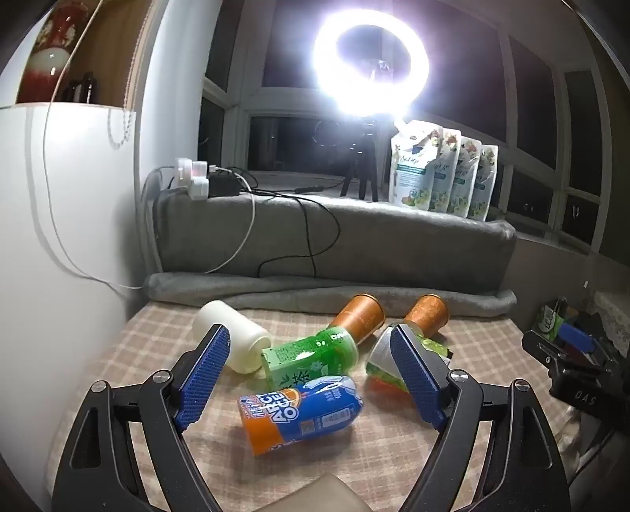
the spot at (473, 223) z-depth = 0.44 meters
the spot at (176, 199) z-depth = 0.41 meters
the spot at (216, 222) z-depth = 0.43 meters
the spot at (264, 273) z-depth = 0.47 meters
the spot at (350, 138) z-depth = 1.07 meters
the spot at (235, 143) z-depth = 1.01 meters
